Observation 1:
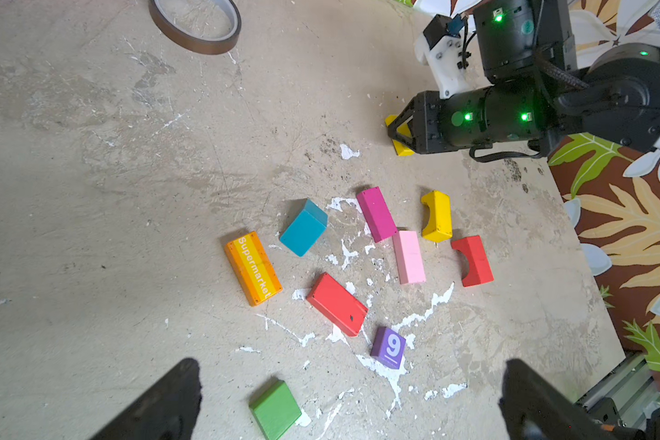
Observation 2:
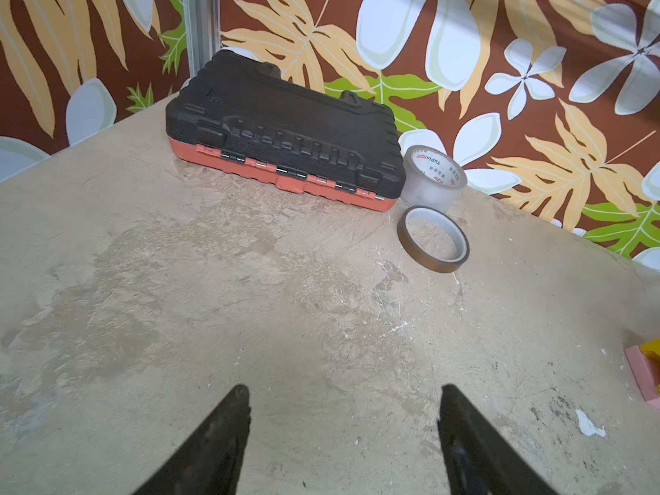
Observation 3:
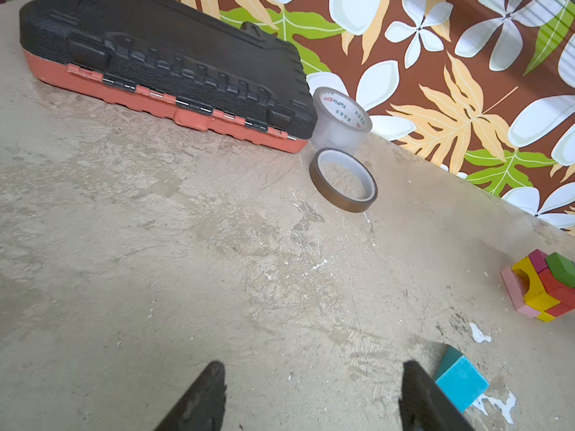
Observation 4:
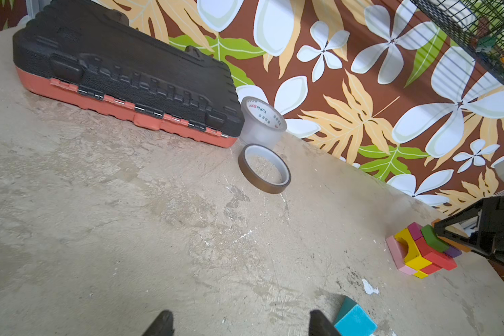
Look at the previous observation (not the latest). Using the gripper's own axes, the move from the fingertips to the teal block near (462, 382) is 127 millimeters right, 144 millimeters down and 99 millimeters forward.
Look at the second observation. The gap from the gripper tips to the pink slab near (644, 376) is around 409 millimeters.
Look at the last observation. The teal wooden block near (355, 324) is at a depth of 248 millimeters.
